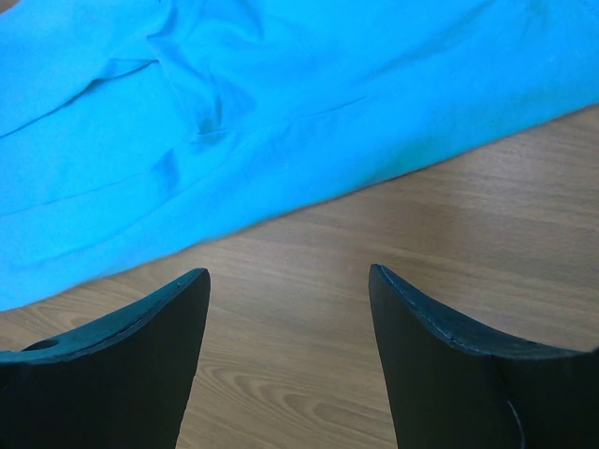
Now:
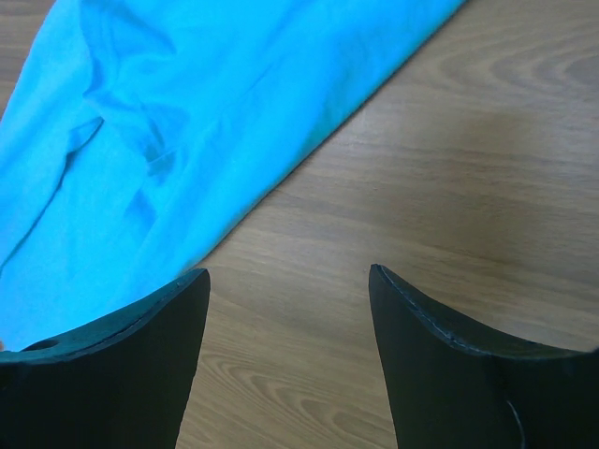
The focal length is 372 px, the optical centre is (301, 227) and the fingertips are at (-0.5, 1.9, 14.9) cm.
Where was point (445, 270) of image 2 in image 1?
[412, 268]
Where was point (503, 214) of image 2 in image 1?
[456, 220]
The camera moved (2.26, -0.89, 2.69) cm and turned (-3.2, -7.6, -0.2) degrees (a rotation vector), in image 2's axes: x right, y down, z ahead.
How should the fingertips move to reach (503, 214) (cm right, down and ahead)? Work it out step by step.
Same point in image 1: (456, 220)
Lens distortion: small
With the camera's turn undone = (456, 220) rotated by (3.2, 7.6, 0.2) degrees = (518, 199)
Shift in x = 518 - 503 = 15 px
Pixels from centre = 518 - 301 = 217 px
Depth = (focal length * move right - pixels from centre * move ahead) / shift = (372 * 2.26 - 217 * 2.69) / 15 = (840.72 - 583.73) / 15 = 256.99 / 15 = 17.1 cm
Right of the camera = (x - centre x) * depth / focal length = (503 - 301) * 17.1 / 372 = 9.3 cm
Down from the camera = (y - centre y) * depth / focal length = (214 - 227) * 17.1 / 372 = -0.6 cm
From the fingertips = (right, down, depth) - fingertips = (9.3, -0.6, 17.1) - (-0.5, 1.9, 14.9) = (9.8, -2.5, 2.2) cm
Is that point where the fingertips would close? no
